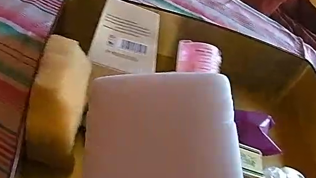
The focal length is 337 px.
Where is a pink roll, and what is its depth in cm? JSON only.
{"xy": [197, 55], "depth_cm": 25.9}
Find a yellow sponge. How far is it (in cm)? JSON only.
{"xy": [55, 104], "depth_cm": 17.6}
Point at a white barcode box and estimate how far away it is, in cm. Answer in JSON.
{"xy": [126, 44], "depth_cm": 25.1}
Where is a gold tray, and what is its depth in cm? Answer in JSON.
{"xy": [284, 66], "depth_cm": 35.7}
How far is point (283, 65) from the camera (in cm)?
35.6
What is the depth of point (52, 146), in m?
0.19
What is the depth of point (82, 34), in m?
0.30
